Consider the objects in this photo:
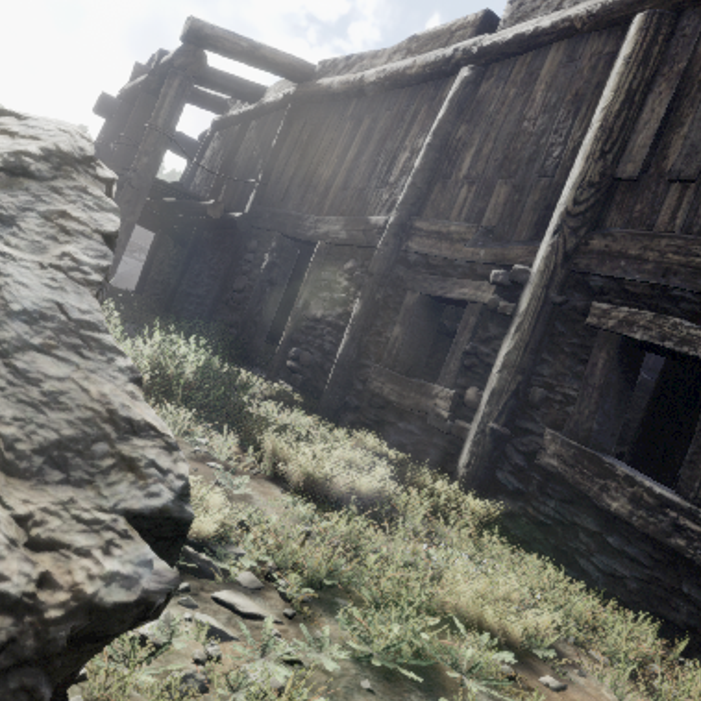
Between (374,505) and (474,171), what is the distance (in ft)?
14.0

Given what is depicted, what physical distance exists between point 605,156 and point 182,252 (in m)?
10.6

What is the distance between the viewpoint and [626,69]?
540 centimetres

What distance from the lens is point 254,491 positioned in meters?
3.69

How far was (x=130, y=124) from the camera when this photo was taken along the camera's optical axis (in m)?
11.9

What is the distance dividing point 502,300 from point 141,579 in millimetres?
5178

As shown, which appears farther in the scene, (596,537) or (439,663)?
(596,537)

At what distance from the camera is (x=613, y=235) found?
5036 millimetres

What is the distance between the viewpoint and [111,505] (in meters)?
1.04

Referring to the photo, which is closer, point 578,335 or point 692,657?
point 692,657

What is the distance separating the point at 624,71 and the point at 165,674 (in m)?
5.87

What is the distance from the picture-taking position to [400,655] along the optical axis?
235cm

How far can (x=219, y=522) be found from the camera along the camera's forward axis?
2.59m

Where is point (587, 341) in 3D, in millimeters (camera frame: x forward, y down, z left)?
(4935, -72, -1955)

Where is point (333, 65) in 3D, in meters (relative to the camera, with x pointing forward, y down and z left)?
(10.63, -5.02, 0.30)

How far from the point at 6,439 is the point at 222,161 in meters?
13.1

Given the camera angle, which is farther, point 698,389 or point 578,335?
point 698,389

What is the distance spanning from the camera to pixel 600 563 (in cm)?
422

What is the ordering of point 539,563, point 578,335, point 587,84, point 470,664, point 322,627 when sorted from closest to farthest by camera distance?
point 322,627
point 470,664
point 539,563
point 578,335
point 587,84

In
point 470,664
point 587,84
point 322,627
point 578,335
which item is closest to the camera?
point 322,627

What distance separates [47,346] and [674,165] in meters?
4.99

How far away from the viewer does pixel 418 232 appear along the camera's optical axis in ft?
23.1

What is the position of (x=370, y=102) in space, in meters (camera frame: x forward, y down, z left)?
(9.26, -3.81, -0.31)
